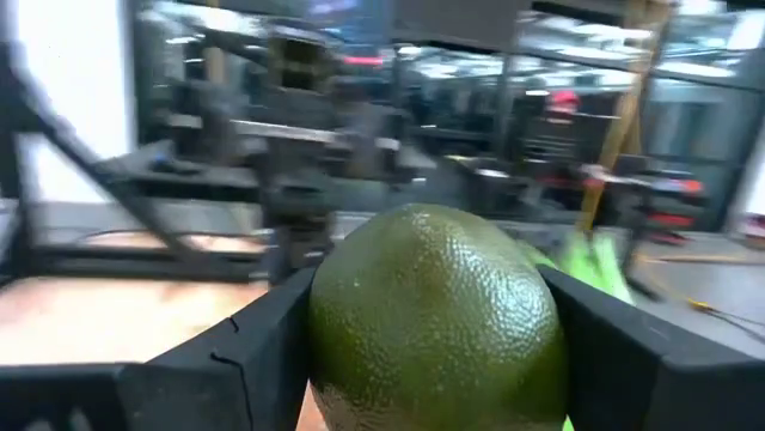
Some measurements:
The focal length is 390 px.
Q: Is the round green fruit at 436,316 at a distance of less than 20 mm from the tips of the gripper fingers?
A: No.
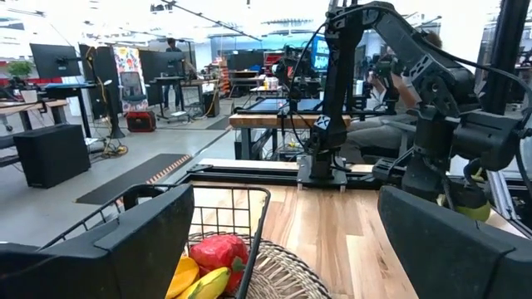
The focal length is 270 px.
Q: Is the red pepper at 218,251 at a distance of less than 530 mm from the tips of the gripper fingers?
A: Yes.
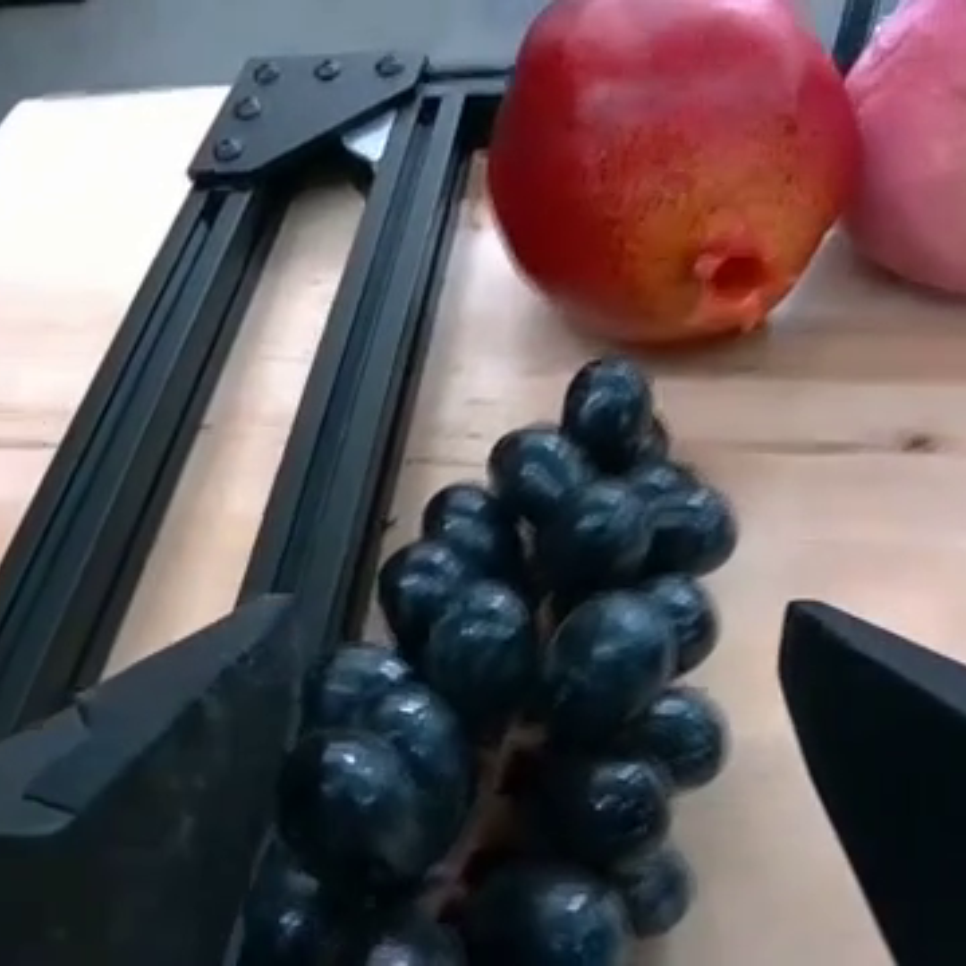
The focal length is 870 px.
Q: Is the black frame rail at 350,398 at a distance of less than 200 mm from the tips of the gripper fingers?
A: Yes.
